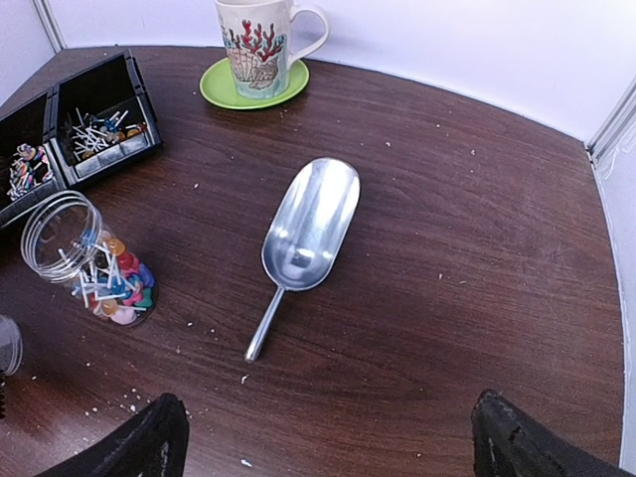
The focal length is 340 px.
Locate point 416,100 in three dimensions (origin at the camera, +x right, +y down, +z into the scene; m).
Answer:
(0.133, -0.191, 0.439)

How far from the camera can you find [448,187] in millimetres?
358

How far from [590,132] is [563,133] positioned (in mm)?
69

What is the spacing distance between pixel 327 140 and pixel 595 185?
403 mm

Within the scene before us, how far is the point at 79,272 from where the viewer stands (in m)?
0.19

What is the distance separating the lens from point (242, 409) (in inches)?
9.25

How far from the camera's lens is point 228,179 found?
0.35 meters

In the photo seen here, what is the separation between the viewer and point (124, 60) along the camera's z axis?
361 millimetres

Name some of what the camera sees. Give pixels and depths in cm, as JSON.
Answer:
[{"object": "metal scoop", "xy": [309, 229], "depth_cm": 26.5}, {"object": "jar", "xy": [70, 234], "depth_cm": 30.5}]

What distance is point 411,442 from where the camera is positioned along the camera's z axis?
8.88 inches

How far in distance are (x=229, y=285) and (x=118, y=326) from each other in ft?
0.37

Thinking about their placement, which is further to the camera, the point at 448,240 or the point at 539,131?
the point at 539,131

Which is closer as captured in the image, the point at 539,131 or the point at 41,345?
the point at 41,345

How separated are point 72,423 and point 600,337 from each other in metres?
0.53

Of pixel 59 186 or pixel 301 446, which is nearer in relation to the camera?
pixel 301 446

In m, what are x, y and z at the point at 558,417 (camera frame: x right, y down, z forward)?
(0.221, 0.170, 0.229)

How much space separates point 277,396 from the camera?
0.795 ft

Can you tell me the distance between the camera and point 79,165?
30.2cm
